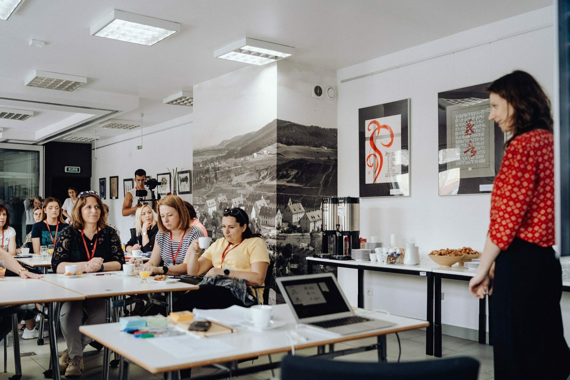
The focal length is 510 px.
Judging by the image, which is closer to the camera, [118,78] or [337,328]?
[337,328]

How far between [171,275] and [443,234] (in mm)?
2507

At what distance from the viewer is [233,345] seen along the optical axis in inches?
68.4

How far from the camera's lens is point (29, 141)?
11086 millimetres

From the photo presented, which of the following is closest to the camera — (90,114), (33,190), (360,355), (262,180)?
(360,355)

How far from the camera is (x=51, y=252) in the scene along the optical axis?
573 cm

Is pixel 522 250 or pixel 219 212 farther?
pixel 219 212

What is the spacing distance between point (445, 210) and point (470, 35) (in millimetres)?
1614

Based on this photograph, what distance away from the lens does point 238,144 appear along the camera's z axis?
6016mm

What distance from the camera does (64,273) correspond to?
152 inches

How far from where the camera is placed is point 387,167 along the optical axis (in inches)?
210

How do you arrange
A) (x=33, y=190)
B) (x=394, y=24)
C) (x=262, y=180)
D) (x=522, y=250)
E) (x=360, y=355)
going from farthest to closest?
1. (x=33, y=190)
2. (x=262, y=180)
3. (x=394, y=24)
4. (x=360, y=355)
5. (x=522, y=250)

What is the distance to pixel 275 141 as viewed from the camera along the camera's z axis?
550cm

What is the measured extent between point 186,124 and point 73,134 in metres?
3.51

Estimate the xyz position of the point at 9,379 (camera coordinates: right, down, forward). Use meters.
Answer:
(-1.85, 1.27, 3.45)

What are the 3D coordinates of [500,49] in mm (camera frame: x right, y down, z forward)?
(1882, -1222, 4484)

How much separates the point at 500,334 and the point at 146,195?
317 inches

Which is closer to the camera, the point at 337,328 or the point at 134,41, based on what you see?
the point at 337,328

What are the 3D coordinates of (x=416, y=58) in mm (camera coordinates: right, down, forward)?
(1313, -1316, 5145)

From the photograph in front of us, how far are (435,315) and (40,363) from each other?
3062 mm

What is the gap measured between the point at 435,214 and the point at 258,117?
2.21m

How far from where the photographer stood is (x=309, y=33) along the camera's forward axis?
4.86 metres

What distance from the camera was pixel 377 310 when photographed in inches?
94.0
